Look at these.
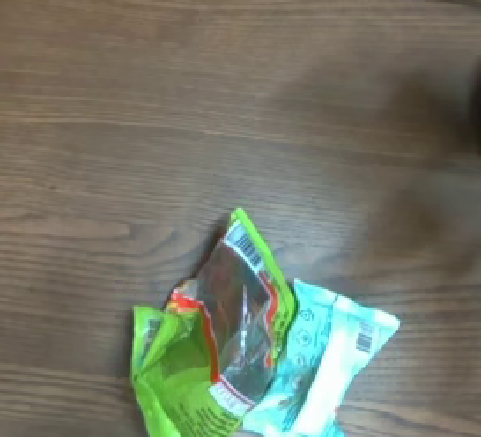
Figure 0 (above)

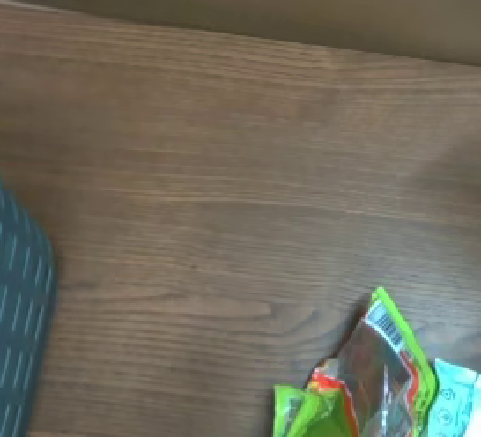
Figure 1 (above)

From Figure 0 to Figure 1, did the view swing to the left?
Yes
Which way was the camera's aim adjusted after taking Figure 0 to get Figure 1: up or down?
Up
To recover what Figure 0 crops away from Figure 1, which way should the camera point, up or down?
Up
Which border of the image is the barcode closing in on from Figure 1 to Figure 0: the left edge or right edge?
Left edge
